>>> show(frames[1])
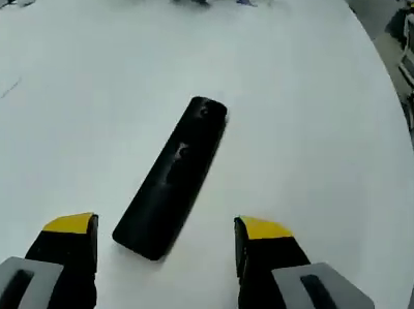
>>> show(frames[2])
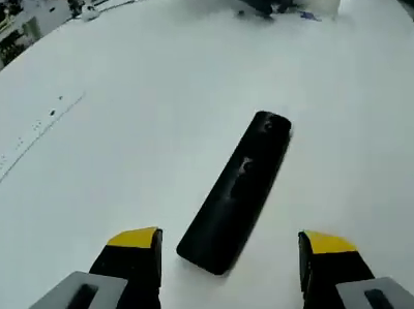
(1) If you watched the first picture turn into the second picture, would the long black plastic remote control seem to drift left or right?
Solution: Right
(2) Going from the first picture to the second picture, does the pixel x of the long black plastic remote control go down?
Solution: No
